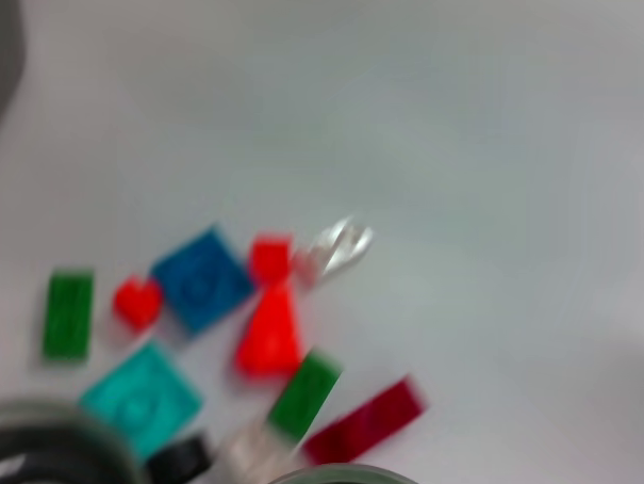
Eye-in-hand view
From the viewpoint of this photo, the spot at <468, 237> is thirty-one centimetres away.
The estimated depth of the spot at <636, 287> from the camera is thirty-two centimetres.
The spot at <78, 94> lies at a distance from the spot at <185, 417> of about fifteen centimetres.
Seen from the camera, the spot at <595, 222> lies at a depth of thirty-three centimetres.
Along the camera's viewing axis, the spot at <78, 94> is twenty-nine centimetres out.
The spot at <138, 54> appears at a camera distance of thirty-one centimetres.
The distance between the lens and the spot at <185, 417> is twenty-four centimetres.
